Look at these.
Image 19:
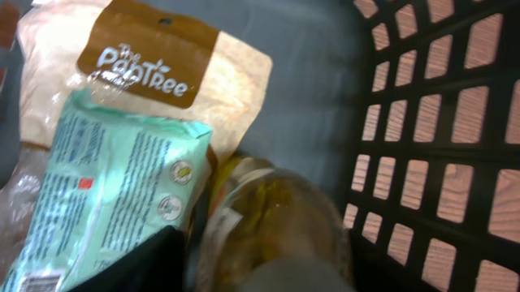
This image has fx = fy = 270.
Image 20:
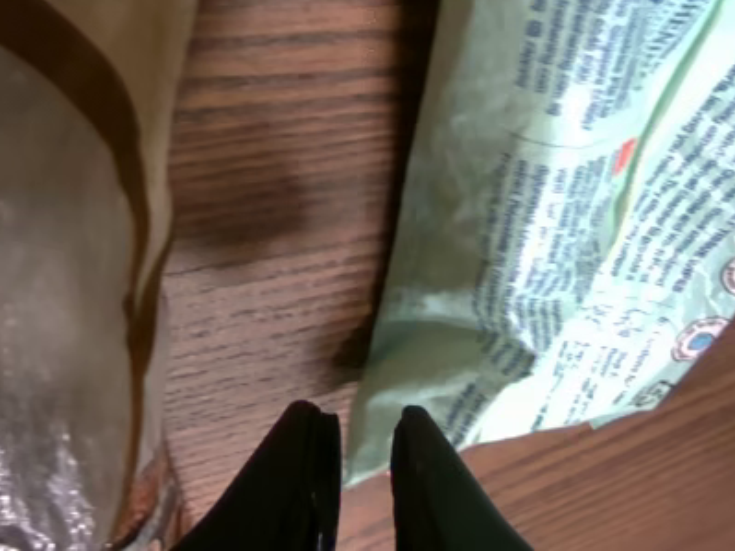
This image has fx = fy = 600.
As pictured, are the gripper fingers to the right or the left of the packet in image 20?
left
